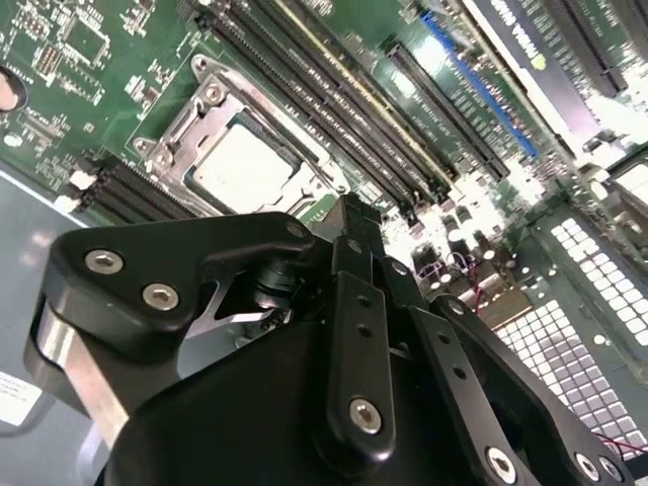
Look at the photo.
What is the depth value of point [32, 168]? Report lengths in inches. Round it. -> Along the camera's viewing axis, point [32, 168] is 9 in out.
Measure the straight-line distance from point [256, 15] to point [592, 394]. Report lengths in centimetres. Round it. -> The direct distance between point [256, 15] and point [592, 394] works out to 22 cm.
